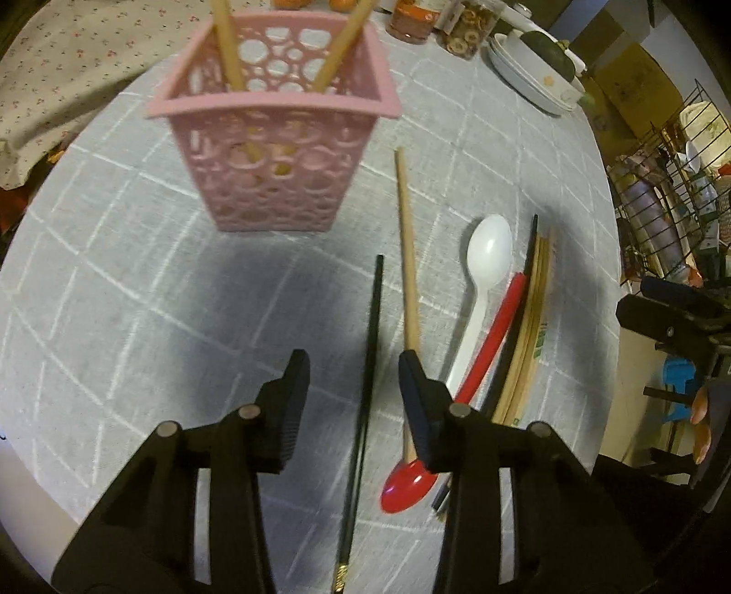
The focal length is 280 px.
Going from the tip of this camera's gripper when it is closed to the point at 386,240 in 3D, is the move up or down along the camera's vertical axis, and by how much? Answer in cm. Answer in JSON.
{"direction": "up", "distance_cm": 6.4}

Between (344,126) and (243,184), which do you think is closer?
(344,126)

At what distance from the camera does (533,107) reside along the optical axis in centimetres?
28.6

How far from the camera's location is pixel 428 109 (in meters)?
0.22

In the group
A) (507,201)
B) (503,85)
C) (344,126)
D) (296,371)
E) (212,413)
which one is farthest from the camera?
(503,85)

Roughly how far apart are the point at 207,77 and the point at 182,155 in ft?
0.13

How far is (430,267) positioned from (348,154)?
0.10 metres

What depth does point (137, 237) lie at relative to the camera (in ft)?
0.44

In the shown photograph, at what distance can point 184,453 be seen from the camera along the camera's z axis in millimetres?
61

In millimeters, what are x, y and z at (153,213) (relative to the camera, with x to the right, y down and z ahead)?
(-127, -48, 140)

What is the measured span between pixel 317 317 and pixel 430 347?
6.9cm

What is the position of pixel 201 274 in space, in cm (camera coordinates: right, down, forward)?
(-8.5, -0.8, 14.1)

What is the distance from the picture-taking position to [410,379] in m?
0.10

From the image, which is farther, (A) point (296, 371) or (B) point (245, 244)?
(B) point (245, 244)

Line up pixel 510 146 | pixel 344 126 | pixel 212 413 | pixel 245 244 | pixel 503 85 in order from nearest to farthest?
pixel 344 126 < pixel 212 413 < pixel 245 244 < pixel 510 146 < pixel 503 85

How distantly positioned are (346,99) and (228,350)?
0.13m

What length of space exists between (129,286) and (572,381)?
0.34 metres

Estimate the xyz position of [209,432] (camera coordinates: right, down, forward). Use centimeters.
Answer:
(-4.5, 4.5, 7.1)

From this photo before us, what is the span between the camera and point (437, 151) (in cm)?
20.4

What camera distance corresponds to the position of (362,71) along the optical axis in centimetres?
8.6

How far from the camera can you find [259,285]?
0.484ft

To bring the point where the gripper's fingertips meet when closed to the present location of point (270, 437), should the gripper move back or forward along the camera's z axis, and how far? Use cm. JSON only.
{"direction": "back", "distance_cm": 6.2}

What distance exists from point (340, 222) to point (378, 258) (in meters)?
0.03

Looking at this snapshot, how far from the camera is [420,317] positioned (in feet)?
0.54

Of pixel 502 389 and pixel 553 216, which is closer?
pixel 502 389

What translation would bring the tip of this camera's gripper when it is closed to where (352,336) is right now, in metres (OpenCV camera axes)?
(0.000, -0.008, 0.022)

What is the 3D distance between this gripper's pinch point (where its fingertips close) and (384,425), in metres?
0.05
